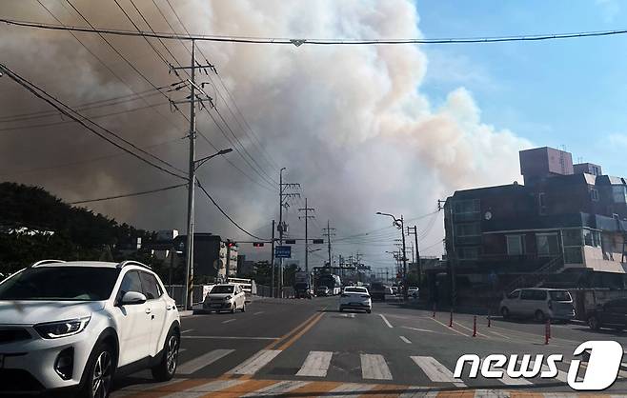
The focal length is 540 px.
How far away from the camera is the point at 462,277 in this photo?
56844mm

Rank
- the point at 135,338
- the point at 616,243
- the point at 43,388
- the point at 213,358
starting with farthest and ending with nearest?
the point at 616,243, the point at 213,358, the point at 135,338, the point at 43,388

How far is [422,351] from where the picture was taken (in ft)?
41.2

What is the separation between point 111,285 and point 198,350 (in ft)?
19.0

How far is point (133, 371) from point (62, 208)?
233 feet

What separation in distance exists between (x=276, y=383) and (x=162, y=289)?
231 cm

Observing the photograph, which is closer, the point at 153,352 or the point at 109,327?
the point at 109,327

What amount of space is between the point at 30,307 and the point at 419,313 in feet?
100

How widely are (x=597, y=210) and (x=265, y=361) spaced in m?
55.2

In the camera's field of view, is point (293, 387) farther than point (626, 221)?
No

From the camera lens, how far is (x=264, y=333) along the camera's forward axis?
55.0 feet

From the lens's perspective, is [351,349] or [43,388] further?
[351,349]

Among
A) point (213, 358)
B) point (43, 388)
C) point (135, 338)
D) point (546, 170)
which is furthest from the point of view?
point (546, 170)

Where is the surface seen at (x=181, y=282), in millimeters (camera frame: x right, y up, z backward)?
(-14382, -9086, -58344)

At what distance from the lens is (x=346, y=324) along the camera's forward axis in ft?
71.2

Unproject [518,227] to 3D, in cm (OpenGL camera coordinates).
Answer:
(2078, -285, -5419)

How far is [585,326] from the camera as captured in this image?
27.7m

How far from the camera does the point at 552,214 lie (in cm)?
5431

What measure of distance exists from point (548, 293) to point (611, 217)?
30.0 m

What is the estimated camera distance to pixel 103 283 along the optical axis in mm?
6723

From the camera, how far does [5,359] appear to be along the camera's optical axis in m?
5.10

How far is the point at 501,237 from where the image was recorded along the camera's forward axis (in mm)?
54906

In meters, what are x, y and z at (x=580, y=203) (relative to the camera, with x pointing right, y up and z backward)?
(27.99, -0.45, -56.06)
